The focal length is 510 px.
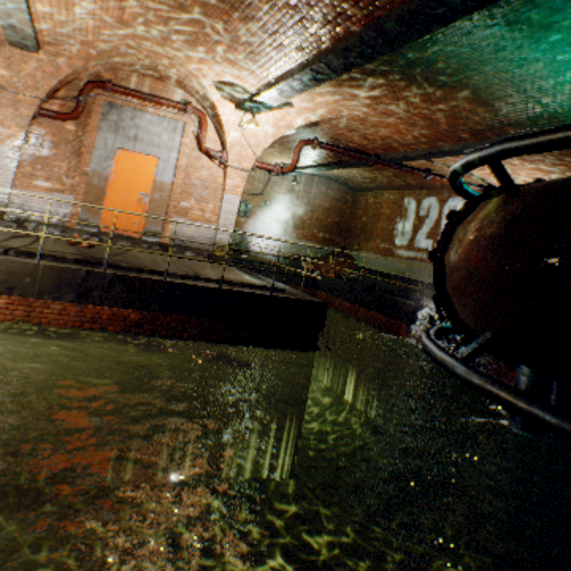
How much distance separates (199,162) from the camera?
43.5ft

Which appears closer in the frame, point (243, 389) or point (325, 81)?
point (325, 81)

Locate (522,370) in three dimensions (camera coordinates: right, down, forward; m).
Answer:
(4.24, 1.44, 9.27)

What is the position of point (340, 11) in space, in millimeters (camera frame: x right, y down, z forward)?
(745, -3710, 6347)

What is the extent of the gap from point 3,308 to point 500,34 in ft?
32.6

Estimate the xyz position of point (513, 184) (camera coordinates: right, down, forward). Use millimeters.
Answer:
(1147, -514, 2466)

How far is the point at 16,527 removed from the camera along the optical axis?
10.3 meters

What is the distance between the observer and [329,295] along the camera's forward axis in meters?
22.7

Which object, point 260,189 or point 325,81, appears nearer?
point 325,81

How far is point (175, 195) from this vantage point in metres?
13.0

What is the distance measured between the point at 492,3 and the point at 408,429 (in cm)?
1402

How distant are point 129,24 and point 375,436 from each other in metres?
14.4

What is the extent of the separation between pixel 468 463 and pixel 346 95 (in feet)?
34.2

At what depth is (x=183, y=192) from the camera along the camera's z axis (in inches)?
521

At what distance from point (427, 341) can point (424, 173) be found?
13799 mm

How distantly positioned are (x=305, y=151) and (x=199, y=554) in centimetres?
1262

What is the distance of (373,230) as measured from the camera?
24.1 meters

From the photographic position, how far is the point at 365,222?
81.5ft

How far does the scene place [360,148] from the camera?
50.0ft

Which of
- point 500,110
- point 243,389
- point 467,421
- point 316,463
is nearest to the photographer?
point 500,110

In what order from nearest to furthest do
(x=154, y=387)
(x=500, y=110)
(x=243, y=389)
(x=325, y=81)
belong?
(x=325, y=81) < (x=500, y=110) < (x=154, y=387) < (x=243, y=389)

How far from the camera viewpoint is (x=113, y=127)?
12232 millimetres

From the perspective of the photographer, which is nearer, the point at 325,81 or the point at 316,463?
the point at 325,81
